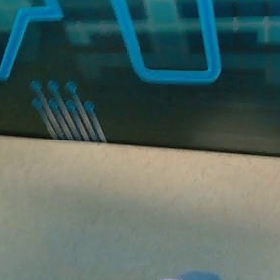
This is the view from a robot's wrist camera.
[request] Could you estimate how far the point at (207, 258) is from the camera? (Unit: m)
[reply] 0.510
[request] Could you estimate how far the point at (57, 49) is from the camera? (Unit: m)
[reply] 0.622
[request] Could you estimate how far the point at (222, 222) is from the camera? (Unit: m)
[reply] 0.542
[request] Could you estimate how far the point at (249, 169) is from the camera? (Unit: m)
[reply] 0.598
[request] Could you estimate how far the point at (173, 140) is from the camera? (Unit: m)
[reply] 0.668
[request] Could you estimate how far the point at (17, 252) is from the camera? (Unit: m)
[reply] 0.610
